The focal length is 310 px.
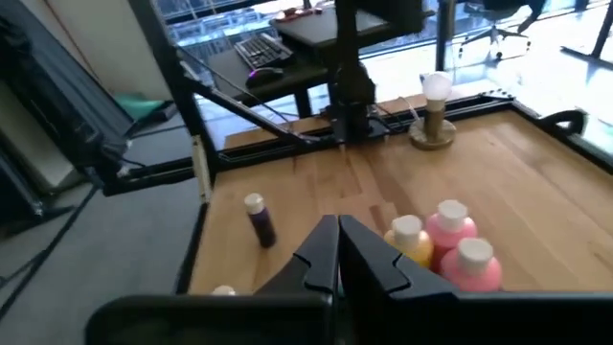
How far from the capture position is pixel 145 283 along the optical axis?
1597 millimetres

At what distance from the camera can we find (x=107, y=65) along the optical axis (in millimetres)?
3281

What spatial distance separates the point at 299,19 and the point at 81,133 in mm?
974

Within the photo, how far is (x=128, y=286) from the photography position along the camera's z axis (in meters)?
1.603

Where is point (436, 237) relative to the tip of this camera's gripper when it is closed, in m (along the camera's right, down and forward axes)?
(0.116, 0.047, 0.208)

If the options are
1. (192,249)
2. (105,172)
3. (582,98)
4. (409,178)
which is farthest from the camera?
(582,98)

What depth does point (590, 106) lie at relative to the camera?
2.101m

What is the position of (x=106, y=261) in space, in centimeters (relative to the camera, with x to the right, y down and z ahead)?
(-120.0, 51.5, 179.2)

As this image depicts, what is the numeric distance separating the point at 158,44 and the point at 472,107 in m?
0.697

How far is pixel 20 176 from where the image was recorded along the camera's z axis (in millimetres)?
2234

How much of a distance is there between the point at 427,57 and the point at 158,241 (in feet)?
9.905

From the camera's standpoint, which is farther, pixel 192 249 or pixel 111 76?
pixel 111 76

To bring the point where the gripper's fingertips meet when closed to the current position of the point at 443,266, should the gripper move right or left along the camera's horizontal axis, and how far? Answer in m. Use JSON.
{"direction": "right", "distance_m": 0.114}

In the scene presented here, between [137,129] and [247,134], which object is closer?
[247,134]

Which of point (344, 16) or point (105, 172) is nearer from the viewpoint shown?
point (344, 16)

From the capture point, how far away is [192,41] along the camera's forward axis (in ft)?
11.241

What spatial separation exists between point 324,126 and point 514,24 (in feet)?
11.251

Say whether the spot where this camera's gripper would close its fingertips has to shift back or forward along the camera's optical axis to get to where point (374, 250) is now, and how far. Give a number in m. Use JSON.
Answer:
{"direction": "back", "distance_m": 0.033}

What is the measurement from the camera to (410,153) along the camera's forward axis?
0.673m

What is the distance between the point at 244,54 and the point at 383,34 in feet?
1.791

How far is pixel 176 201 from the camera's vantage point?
2.135 meters

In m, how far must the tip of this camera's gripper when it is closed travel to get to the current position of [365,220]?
0.445

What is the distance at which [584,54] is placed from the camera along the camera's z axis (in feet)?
8.892

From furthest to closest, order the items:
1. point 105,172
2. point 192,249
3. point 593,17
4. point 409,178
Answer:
point 593,17 > point 105,172 > point 409,178 > point 192,249

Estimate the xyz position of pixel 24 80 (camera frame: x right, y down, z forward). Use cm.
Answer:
(-53.3, -16.9, 56.8)

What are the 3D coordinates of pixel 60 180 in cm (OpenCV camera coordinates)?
(-220.0, 7.0, 268.2)

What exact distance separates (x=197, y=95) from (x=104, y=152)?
26.0 centimetres
